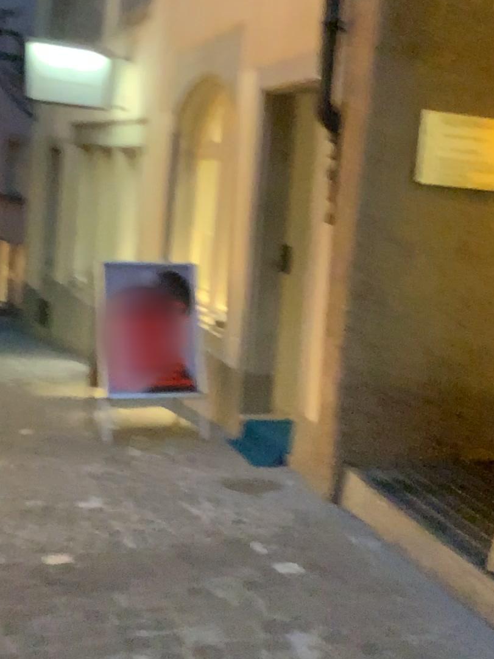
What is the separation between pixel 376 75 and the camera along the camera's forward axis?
4.33m

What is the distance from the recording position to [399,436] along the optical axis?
4.70 metres

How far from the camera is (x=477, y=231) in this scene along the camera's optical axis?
467cm

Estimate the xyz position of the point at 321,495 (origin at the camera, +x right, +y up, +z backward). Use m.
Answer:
(0.36, -0.79, -4.68)

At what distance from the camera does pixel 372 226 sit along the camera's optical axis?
4.42 metres

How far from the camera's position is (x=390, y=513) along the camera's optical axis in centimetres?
429

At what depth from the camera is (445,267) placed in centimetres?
463

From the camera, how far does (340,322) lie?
4.41 meters

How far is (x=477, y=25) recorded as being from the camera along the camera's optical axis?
446 centimetres

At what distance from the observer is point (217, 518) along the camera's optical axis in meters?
4.29

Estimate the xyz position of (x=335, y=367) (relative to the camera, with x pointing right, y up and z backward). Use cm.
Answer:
(41, -17, -448)

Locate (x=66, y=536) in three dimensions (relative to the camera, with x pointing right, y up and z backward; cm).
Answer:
(-73, -83, -398)
